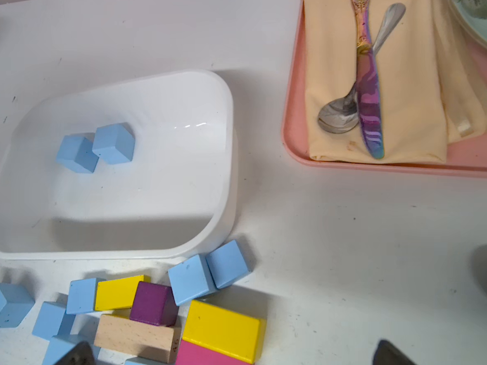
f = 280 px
Imagine wiping the image blank with a sideways stroke beginning at the right border. Does the purple block at (154, 308) vanish ahead of the centre point?
Options: yes | no
no
Suppose a gust pushed the purple block at (154, 308) rightward in the camera's view. Would that bring it nearer to the blue cube at (77, 157) side to side?
Options: yes | no
no
If the photo is revealed on screen with an upward wipe, which of the purple block at (154, 308) or the blue cube at (77, 157) shows up first?
Options: the purple block | the blue cube
the purple block
